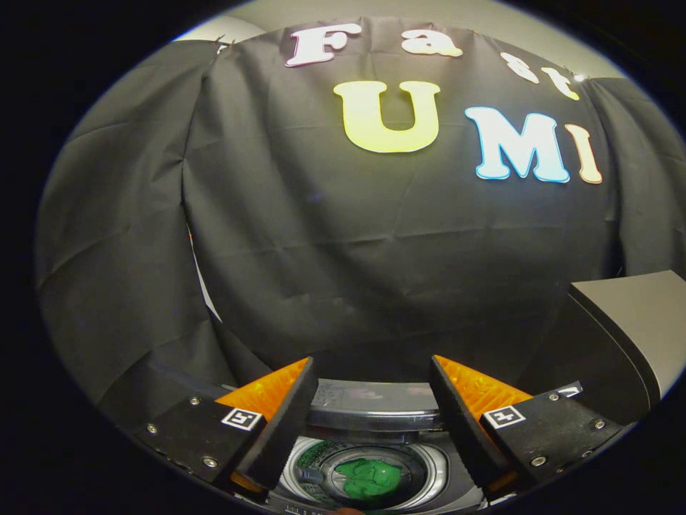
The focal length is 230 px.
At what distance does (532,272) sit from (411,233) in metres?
0.457

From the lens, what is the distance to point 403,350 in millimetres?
745

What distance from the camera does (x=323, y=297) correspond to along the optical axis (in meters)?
0.716

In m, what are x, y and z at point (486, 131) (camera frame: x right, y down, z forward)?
(0.426, -0.467, 0.526)

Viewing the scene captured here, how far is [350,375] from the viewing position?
0.787 m

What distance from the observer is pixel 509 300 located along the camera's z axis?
2.096 feet

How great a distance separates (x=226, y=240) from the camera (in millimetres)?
598

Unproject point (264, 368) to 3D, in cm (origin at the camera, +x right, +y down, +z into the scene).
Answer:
(-30.0, 44.4, 72.1)

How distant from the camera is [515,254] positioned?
1.977 feet

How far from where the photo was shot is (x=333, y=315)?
0.723 meters

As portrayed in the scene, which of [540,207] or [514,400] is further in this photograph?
[540,207]

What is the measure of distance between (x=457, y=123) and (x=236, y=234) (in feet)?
2.477

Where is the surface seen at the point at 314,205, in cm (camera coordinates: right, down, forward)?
(-8.4, -16.5, 63.8)

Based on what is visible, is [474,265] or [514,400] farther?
[474,265]

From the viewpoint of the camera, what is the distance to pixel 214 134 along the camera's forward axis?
1.652 ft

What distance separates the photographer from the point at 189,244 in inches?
20.96

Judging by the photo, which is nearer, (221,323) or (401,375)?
(221,323)

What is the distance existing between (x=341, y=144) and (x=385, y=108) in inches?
7.76

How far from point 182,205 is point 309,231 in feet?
1.268

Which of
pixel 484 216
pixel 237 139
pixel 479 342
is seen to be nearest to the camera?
pixel 237 139

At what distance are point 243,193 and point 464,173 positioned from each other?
0.635 meters

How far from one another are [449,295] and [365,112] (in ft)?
2.309

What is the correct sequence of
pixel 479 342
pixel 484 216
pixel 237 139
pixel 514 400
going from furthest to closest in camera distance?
pixel 479 342 → pixel 484 216 → pixel 237 139 → pixel 514 400
